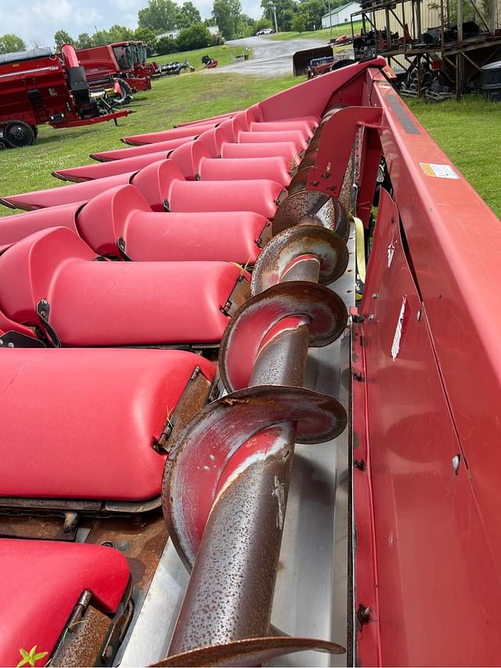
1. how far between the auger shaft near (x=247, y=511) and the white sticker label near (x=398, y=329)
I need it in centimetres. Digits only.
68.9
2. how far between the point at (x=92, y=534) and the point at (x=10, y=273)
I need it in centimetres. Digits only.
88.8
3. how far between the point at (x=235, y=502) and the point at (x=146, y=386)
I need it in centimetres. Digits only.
43.8
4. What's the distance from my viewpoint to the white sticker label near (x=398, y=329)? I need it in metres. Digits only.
2.346
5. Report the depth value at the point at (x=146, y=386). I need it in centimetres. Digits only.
238.3
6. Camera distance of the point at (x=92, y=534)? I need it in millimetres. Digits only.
2363
